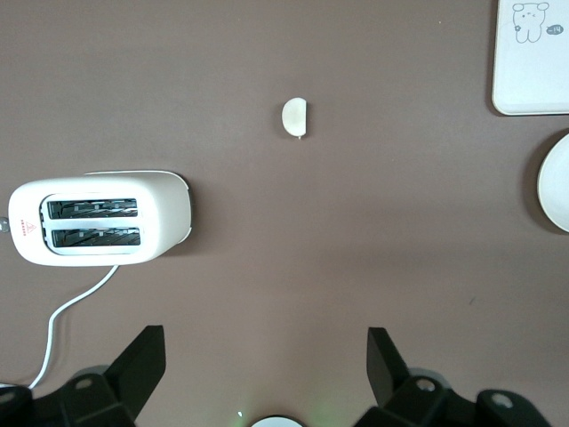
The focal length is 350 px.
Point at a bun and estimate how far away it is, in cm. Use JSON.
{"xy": [294, 117], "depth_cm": 58.7}
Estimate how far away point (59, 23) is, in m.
0.59
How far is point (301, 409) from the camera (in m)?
0.70
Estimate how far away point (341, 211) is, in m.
0.64
